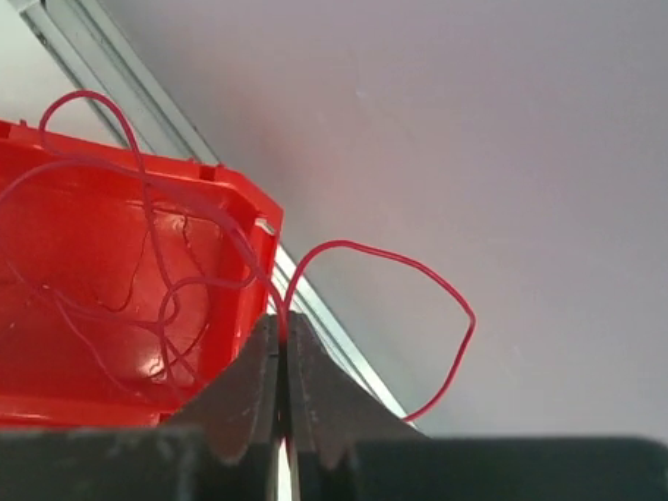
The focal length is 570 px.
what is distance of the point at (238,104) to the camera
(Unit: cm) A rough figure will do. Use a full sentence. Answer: The point at (238,104) lies at roughly 31 cm from the camera.
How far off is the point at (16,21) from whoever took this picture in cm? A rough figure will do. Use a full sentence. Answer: The camera is separated from the point at (16,21) by 30 cm.
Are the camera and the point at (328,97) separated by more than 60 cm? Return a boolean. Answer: false
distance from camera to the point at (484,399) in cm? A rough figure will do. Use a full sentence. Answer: The point at (484,399) appears at a camera distance of 32 cm.
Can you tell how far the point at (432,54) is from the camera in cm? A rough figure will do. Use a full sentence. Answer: The z-distance from the camera to the point at (432,54) is 19 cm.
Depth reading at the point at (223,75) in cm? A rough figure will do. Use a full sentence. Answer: Judging by eye, the point at (223,75) is 30 cm from the camera.
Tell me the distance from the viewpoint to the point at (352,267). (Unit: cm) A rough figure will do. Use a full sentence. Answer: From the viewpoint of this photo, the point at (352,267) is 33 cm away.
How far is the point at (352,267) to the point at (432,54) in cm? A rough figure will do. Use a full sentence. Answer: From the point at (352,267) to the point at (432,54) it is 16 cm.
